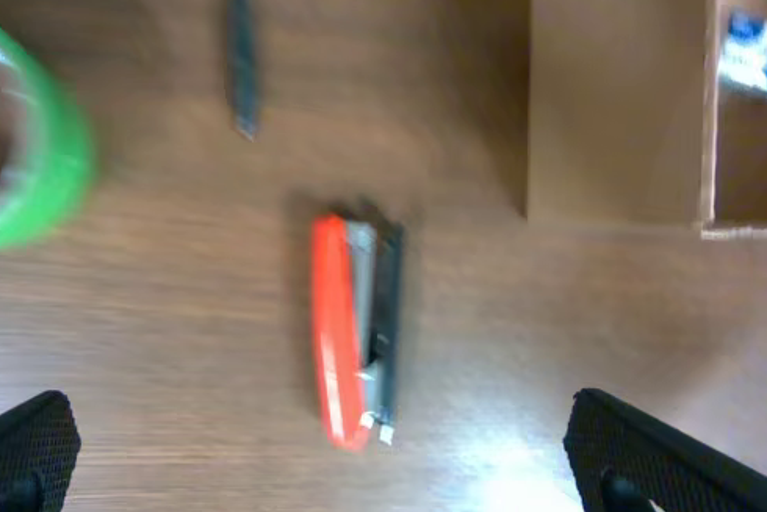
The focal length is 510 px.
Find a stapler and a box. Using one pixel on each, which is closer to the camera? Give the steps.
Stapler: at (356, 238), depth: about 23.1 cm
Box: at (666, 151), depth: about 17.7 cm
Depths: 17.7 < 23.1
Closer: box
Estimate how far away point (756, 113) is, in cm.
28.0
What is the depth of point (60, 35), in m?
0.220
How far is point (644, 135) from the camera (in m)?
0.186
